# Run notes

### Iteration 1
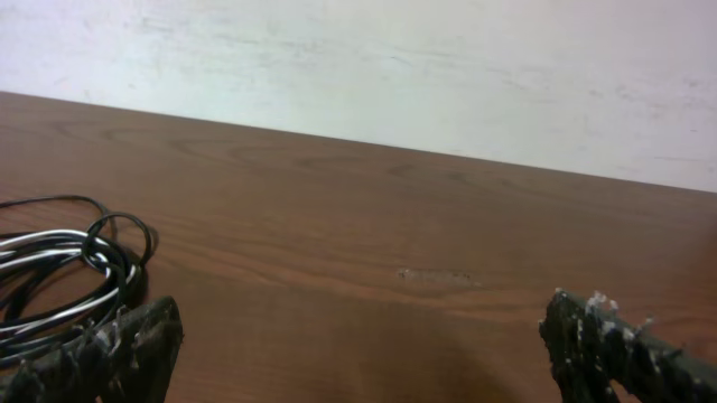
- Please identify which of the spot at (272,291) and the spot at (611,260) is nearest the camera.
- The spot at (272,291).

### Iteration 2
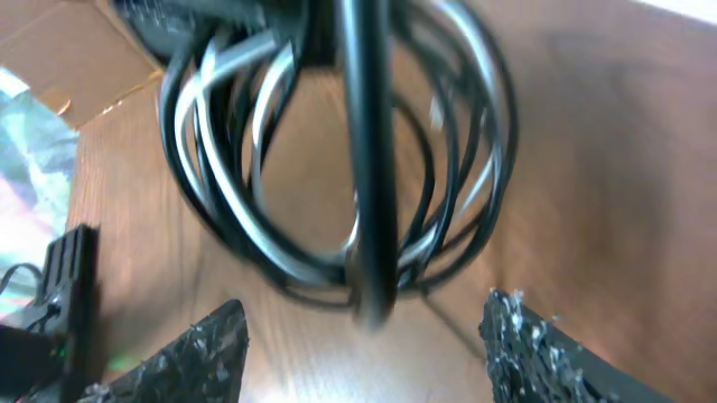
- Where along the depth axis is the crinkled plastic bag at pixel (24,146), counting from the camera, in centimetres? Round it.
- About 74 centimetres.
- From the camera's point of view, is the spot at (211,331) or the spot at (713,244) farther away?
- The spot at (713,244).
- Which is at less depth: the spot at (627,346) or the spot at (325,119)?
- The spot at (627,346).
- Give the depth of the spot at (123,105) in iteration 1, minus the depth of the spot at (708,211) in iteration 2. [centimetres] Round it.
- 37 centimetres.
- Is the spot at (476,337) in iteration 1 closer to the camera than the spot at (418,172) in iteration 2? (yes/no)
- Yes.
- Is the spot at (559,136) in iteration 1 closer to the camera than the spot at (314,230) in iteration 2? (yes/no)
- No.
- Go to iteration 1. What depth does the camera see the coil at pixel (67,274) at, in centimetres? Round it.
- About 31 centimetres.
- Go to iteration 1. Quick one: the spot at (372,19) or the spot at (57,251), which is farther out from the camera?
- The spot at (372,19).
